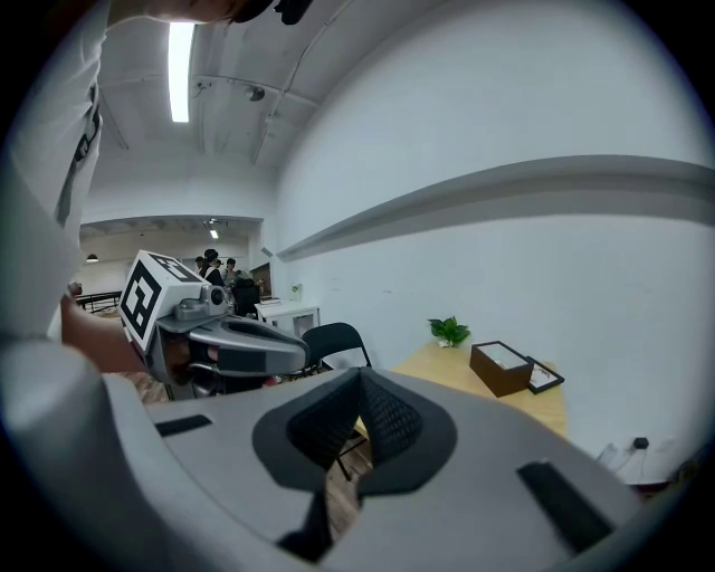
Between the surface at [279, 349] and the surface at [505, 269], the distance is 2.7 ft.
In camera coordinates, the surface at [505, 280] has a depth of 1.9 ft.
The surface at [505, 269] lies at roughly 1.9 ft from the camera.
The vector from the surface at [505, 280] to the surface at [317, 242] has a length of 5.6 ft.
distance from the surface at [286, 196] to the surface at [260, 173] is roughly 3.8 ft
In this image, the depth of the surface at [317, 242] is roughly 5.9 ft.
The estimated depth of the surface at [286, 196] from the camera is 7.2 ft.
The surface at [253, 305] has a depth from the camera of 9.4 ft.
